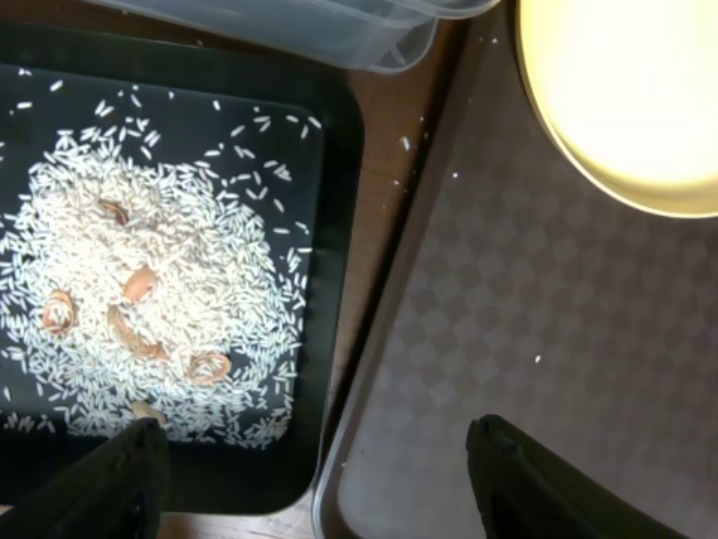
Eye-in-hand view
- For the next grasp on the yellow plate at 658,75, shift left or shift right?
A: right
B: left
- A
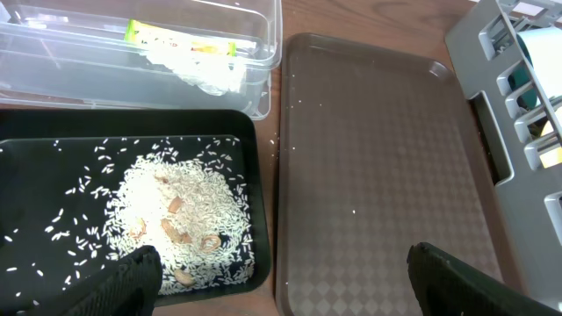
- For the next grasp on the black tray at 32,128, shift left or shift right?
A: left
B: right
- A
